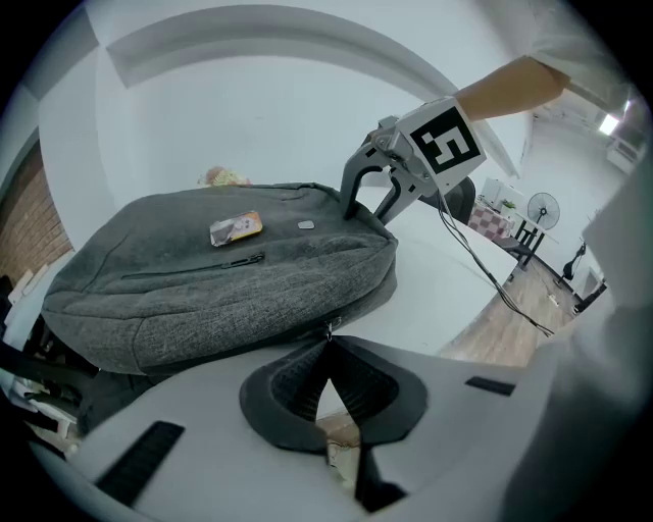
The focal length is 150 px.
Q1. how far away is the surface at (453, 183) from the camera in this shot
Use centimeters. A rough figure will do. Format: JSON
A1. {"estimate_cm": 12}

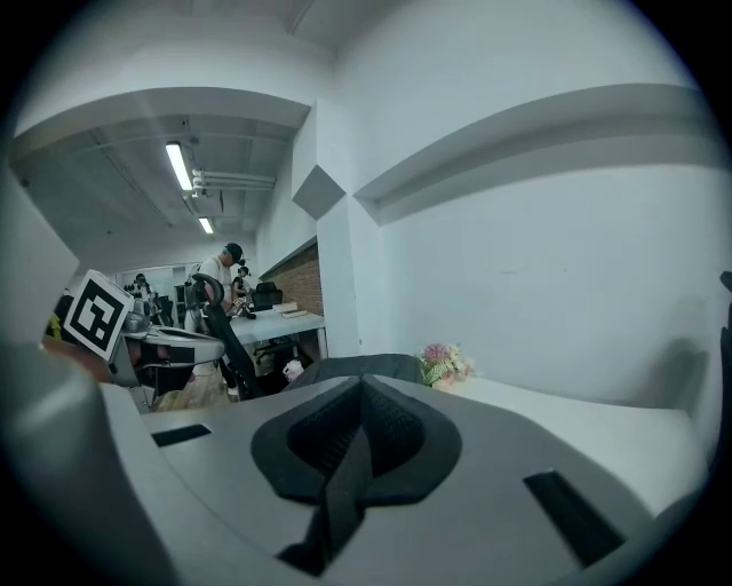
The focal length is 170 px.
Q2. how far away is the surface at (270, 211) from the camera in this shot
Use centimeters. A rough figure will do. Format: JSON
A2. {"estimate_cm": 268}

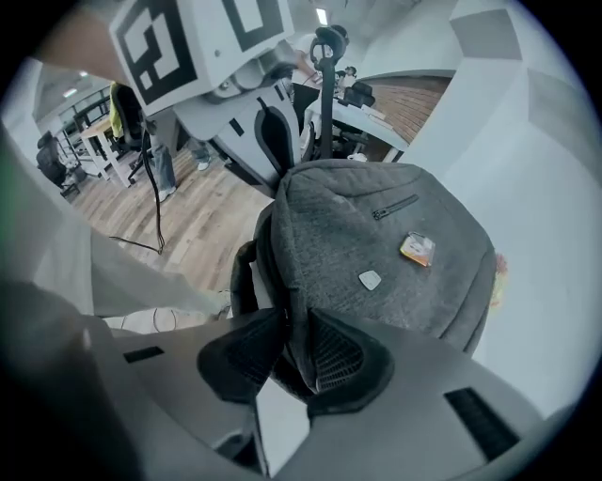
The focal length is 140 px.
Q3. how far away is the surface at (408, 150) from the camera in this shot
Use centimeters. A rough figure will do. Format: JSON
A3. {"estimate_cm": 66}

